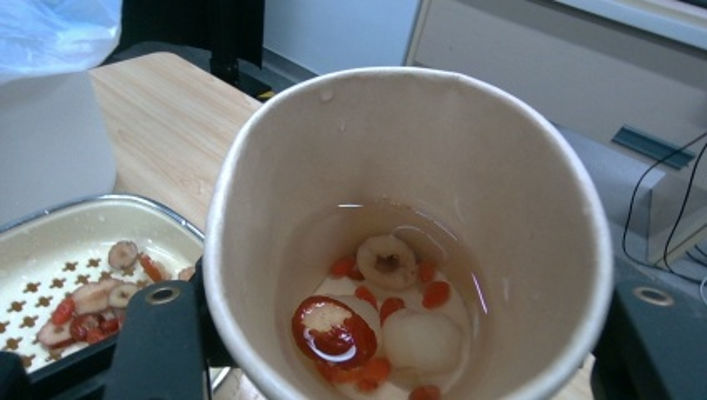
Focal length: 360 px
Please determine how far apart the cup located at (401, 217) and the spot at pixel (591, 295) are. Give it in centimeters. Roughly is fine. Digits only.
8
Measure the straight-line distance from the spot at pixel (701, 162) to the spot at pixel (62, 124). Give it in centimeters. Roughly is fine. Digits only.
155
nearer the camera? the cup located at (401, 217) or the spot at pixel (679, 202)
cup located at (401, 217)
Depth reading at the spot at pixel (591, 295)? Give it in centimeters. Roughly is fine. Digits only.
6
